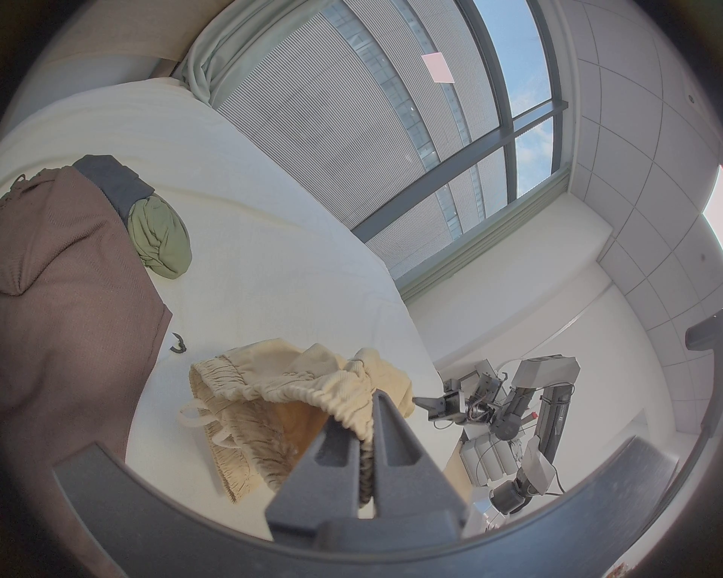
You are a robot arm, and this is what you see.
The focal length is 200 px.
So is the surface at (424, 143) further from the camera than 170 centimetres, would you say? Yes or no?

no

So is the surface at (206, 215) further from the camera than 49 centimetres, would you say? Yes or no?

no

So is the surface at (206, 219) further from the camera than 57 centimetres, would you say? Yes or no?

no

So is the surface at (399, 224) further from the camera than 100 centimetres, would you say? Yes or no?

yes

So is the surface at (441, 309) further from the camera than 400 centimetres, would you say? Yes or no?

no

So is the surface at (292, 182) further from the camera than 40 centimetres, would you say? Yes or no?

yes

